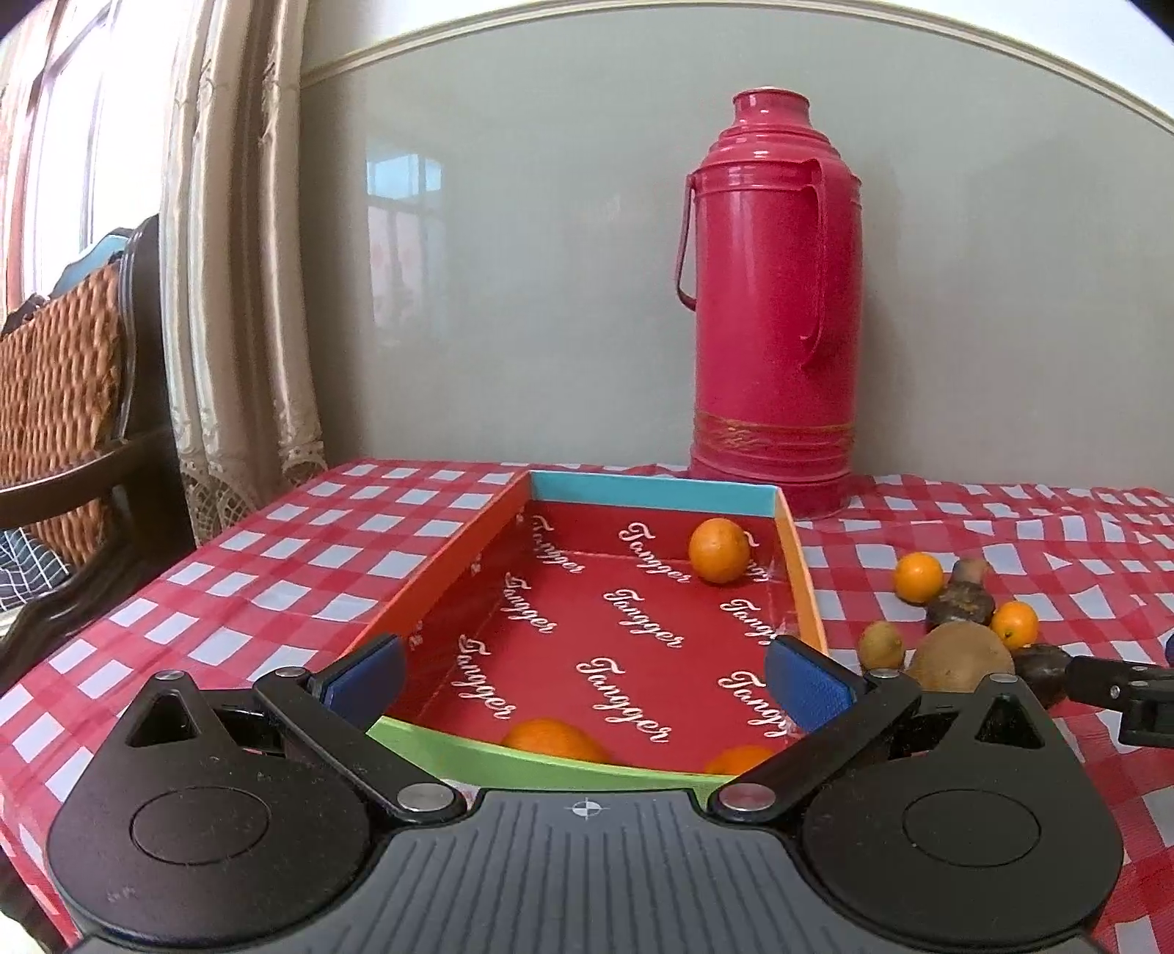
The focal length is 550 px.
> Cutting a taut straight cable from the camera to each object, which object, the orange at (719, 548) or the brown kiwi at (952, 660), gets the longer cable?
the orange
> Reading the objects left to right like words in a sentence, does the orange at (719, 548) come before or after the brown kiwi?
before
> To carry something from the brown kiwi over to the orange at (719, 548), which direction in the camera image does the arm travel, left or right?
left
> If the gripper traveled in a straight line from the camera to each object, which trip would be shorter, the orange at (719, 548) or the brown kiwi?
the brown kiwi
> If the arm reached for the image centre instead of the tall red thermos flask, which way would it be off from the tall red thermos flask, right or left?
left
> Which side of the image has the tall red thermos flask in it, left or right?
right
